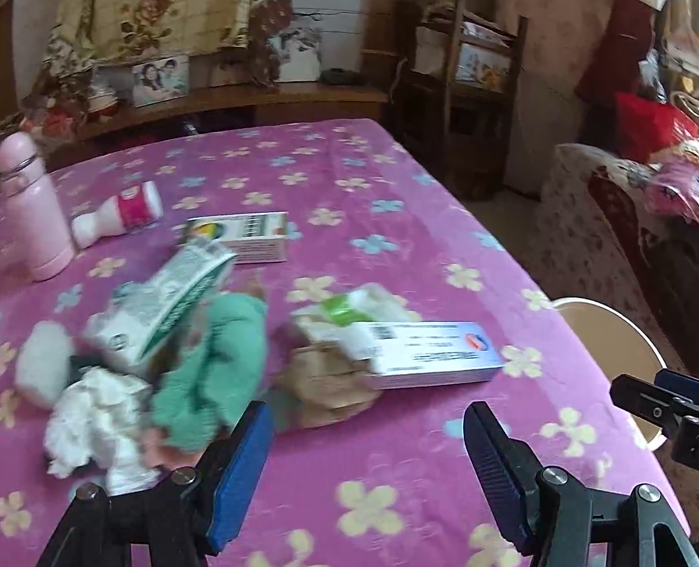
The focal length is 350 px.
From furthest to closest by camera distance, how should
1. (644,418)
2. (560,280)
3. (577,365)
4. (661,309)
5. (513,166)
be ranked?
1. (513,166)
2. (560,280)
3. (661,309)
4. (577,365)
5. (644,418)

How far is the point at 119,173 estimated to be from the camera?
0.497 m

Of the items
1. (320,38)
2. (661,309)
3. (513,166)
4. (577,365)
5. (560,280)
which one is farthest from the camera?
(513,166)

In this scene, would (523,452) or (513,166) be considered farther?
(513,166)

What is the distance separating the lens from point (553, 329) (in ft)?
0.940

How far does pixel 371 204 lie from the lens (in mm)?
427

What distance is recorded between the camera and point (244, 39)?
1062 millimetres

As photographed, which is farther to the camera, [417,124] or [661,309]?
[417,124]

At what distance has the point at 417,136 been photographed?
1.496 m

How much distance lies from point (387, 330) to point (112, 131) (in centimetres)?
149.2

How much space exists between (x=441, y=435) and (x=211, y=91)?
1.582 m

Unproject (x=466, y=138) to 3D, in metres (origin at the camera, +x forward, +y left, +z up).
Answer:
(1.307, -0.474, 0.615)

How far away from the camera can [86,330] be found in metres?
0.209

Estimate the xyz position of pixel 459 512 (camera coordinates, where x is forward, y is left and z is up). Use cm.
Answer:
(16.3, -6.3, -13.2)

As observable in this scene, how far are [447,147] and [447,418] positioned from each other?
131.2cm

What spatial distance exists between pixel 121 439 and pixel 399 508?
165 millimetres

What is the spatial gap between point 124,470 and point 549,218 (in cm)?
107.1

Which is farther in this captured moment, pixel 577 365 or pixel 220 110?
pixel 220 110

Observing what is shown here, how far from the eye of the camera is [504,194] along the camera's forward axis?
5.243ft

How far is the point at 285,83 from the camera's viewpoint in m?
1.393

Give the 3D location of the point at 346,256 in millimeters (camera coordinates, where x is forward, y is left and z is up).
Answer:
(338, 3, 26)

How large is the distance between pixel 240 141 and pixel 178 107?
2.670 ft

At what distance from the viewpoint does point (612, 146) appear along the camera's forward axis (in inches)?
43.49
